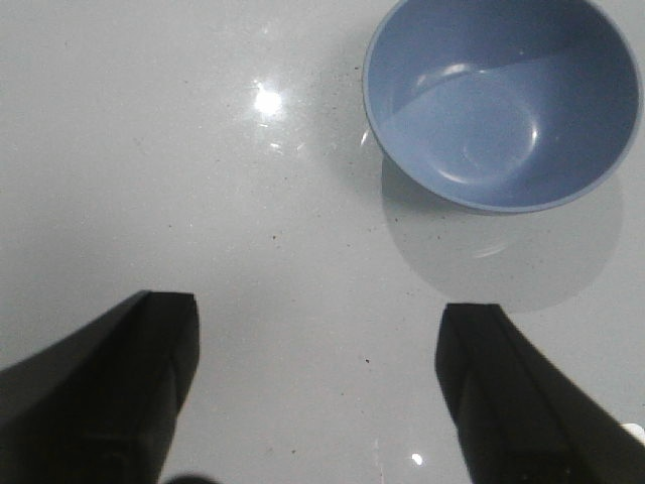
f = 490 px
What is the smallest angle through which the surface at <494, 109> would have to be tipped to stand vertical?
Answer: 86 deg
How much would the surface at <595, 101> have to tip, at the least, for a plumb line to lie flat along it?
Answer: 24 deg
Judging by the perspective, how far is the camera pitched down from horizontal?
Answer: 76 deg
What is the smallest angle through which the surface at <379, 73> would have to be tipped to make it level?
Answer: 70 deg
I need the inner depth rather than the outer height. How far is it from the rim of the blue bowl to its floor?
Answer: 5.5 centimeters
